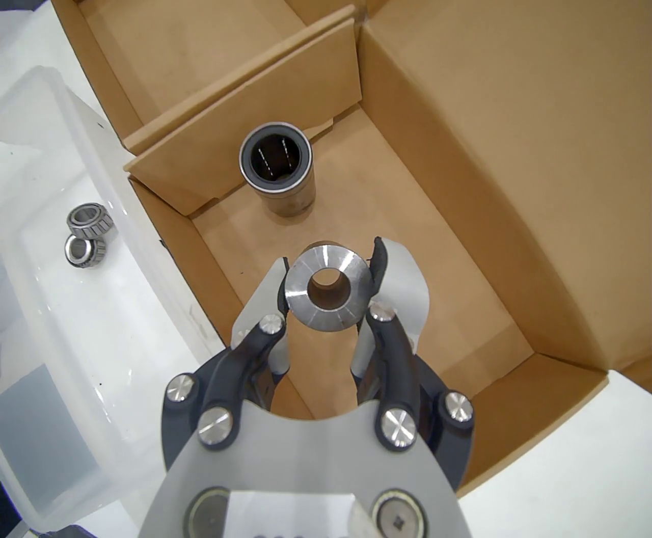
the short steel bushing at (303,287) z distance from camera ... 108 millimetres.
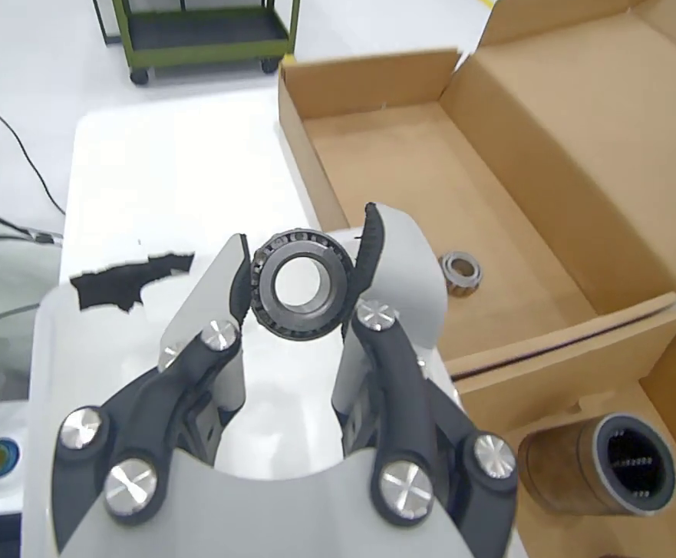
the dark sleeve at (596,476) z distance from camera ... 204 millimetres.
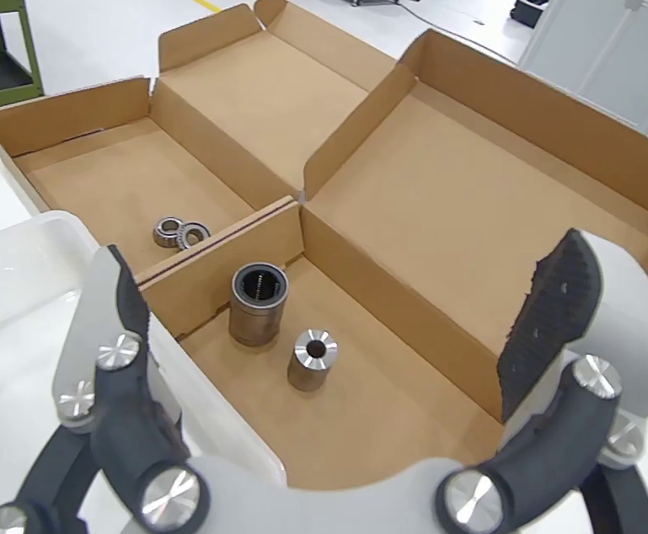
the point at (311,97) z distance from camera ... 549 millimetres.
